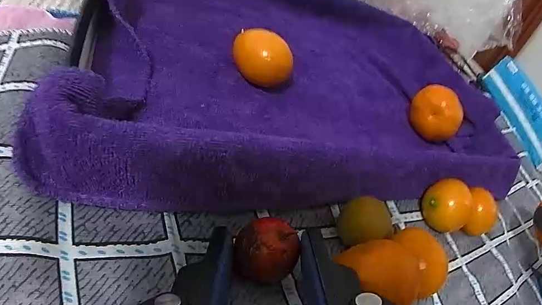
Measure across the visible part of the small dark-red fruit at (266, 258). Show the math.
Real size ≈ 2.5 cm
Opposite edges: (266, 216), (266, 284)
Apparent size = 284 - 216 = 68 px
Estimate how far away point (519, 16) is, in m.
0.43
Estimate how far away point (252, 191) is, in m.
0.14
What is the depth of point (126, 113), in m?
0.14
